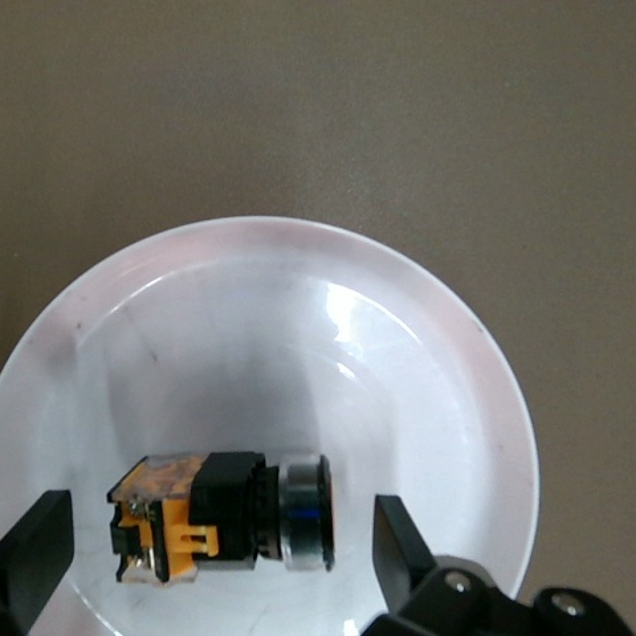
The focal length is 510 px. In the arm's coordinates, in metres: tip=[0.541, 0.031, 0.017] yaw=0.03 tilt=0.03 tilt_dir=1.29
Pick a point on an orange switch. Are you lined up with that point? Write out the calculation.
Orange switch: pixel (217, 517)
Where the gripper would land: (227, 506)
Offset right in the image ≈ -0.002 m
Offset up in the image ≈ 0.004 m
Image right, in the arm's axes = (cos(yaw), sin(yaw)) = (cos(0.03), sin(0.03)) = (1.000, 0.030)
Image up, in the arm's axes = (-sin(yaw), cos(yaw)) = (-0.030, 1.000)
Move = offset right · image right + offset up · image up = -0.002 · (1.000, 0.030) + 0.004 · (-0.030, 1.000) = (-0.002, 0.004) m
Target = tip + move = (0.541, 0.031) + (-0.002, 0.004) = (0.539, 0.035) m
Length of the move = √((-0.002)² + 0.004²) = 0.004 m
Lined up (within 0.02 m)? 0.004 < 0.02, so yes
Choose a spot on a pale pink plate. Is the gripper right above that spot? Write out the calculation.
Pale pink plate: pixel (259, 331)
Where the gripper would land: (227, 506)
Offset right in the image ≈ 0.011 m
Offset up in the image ≈ 0.054 m
Image right, in the arm's axes = (cos(yaw), sin(yaw)) = (cos(0.03), sin(0.03)) = (1.000, 0.030)
Image up, in the arm's axes = (-sin(yaw), cos(yaw)) = (-0.030, 1.000)
Move = offset right · image right + offset up · image up = 0.011 · (1.000, 0.030) + 0.054 · (-0.030, 1.000) = (0.009, 0.054) m
Target = tip + move = (0.541, 0.031) + (0.009, 0.054) = (0.550, 0.085) m
Length of the move = √(0.009² + 0.054²) = 0.055 m
Lined up (within 0.02 m)? 0.055 ≥ 0.02, so no
